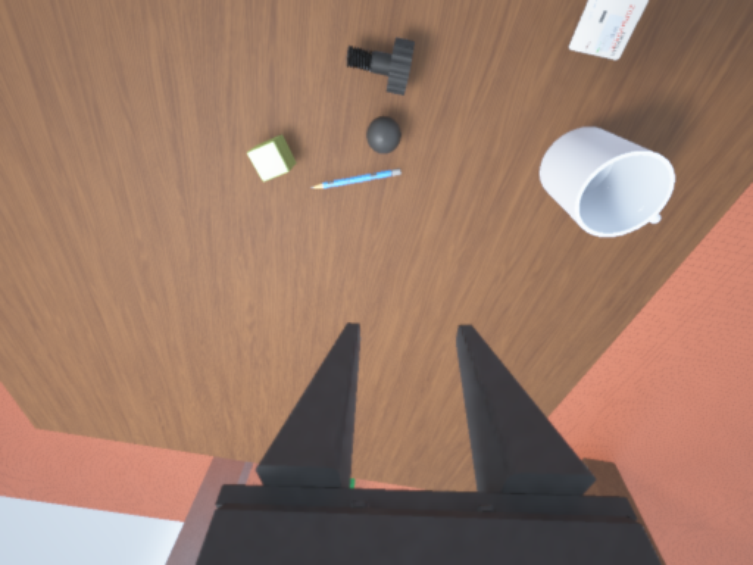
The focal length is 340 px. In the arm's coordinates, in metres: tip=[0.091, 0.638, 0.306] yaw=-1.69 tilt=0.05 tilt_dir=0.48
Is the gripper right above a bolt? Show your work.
Bolt: pixel (386, 64)
Where the gripper would land: (404, 151)
Offset right in the picture ≈ -0.022 m
Offset up in the picture ≈ 0.093 m
Picture right, in the arm's axes = (cos(yaw), sin(yaw)) = (cos(-1.69), sin(-1.69)) = (-0.119, -0.993)
Picture up, in the arm's axes = (-sin(yaw), cos(yaw)) = (0.993, -0.119)
Move = offset right × picture right + offset up × picture up = -0.022 × (-0.119, -0.993) + 0.093 × (0.993, -0.119) = (0.095, 0.011) m
Target = tip + move = (0.091, 0.638) + (0.095, 0.011) = (0.186, 0.649) m
Length of the move = √(0.095² + 0.011²) = 0.096 m
Lined up (within 0.02 m)? 0.096 ≥ 0.02, so no
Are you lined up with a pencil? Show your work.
Pencil: pixel (359, 178)
Where the gripper would land: (404, 151)
Offset right in the picture ≈ -0.056 m
Offset up in the picture ≈ -0.032 m
Picture right, in the arm's axes = (cos(yaw), sin(yaw)) = (cos(-1.69), sin(-1.69)) = (-0.119, -0.993)
Picture up, in the arm's axes = (-sin(yaw), cos(yaw)) = (0.993, -0.119)
Move = offset right × picture right + offset up × picture up = -0.056 × (-0.119, -0.993) + (-0.032) × (0.993, -0.119) = (-0.025, 0.059) m
Target = tip + move = (0.091, 0.638) + (-0.025, 0.059) = (0.066, 0.697) m
Length of the move = √((-0.025)² + 0.059²) = 0.064 m
Lined up (within 0.02 m)? 0.064 ≥ 0.02, so no
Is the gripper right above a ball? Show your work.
Ball: pixel (384, 134)
Where the gripper would land: (404, 151)
Offset right in the picture ≈ -0.023 m
Offset up in the picture ≈ 0.029 m
Picture right, in the arm's axes = (cos(yaw), sin(yaw)) = (cos(-1.69), sin(-1.69)) = (-0.119, -0.993)
Picture up, in the arm's axes = (-sin(yaw), cos(yaw)) = (0.993, -0.119)
Move = offset right × picture right + offset up × picture up = -0.023 × (-0.119, -0.993) + 0.029 × (0.993, -0.119) = (0.032, 0.019) m
Target = tip + move = (0.091, 0.638) + (0.032, 0.019) = (0.123, 0.657) m
Length of the move = √(0.032² + 0.019²) = 0.037 m
Lined up (within 0.02 m)? 0.037 ≥ 0.02, so no
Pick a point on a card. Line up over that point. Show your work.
Card: pixel (606, 27)
Where the gripper would land: (404, 151)
Offset right in the picture ≈ 0.195 m
Offset up in the picture ≈ 0.119 m
Picture right, in the arm's axes = (cos(yaw), sin(yaw)) = (cos(-1.69), sin(-1.69)) = (-0.119, -0.993)
Picture up, in the arm's axes = (-sin(yaw), cos(yaw)) = (0.993, -0.119)
Move = offset right × picture right + offset up × picture up = 0.195 × (-0.119, -0.993) + 0.119 × (0.993, -0.119) = (0.095, -0.208) m
Target = tip + move = (0.091, 0.638) + (0.095, -0.208) = (0.186, 0.430) m
Length of the move = √(0.095² + (-0.208)²) = 0.229 m
Lined up before the move (within 0.02 m)? 0.229 ≥ 0.02, so no
